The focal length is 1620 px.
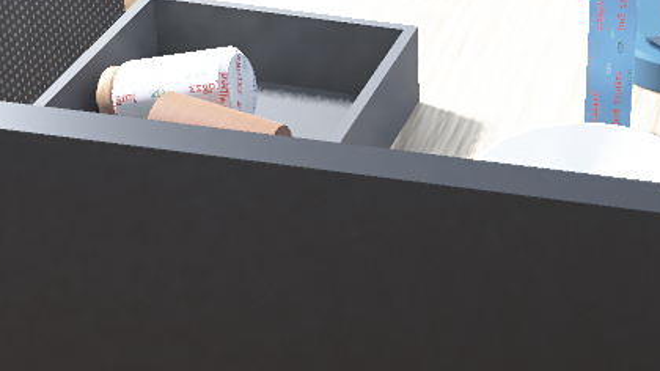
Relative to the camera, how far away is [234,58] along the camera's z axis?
4.403 feet

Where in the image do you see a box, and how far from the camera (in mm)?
(613, 18), 1289 mm

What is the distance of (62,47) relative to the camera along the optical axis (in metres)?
1.78

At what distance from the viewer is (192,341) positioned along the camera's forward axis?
67.4cm

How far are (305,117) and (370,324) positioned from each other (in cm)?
79.3

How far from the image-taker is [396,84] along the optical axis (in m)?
1.37

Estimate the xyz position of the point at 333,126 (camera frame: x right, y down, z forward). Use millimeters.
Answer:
(3, -51, 1409)

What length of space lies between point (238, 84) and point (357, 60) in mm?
138

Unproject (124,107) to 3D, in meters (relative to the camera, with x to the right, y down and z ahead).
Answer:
(-0.171, -0.065, 1.354)

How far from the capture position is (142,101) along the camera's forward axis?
134.7cm

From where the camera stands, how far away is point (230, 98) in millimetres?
1326

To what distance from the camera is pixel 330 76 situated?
1.45 meters

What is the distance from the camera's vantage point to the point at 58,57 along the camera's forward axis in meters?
1.77

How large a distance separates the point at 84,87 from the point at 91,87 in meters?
0.01

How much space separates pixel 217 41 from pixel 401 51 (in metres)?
0.20
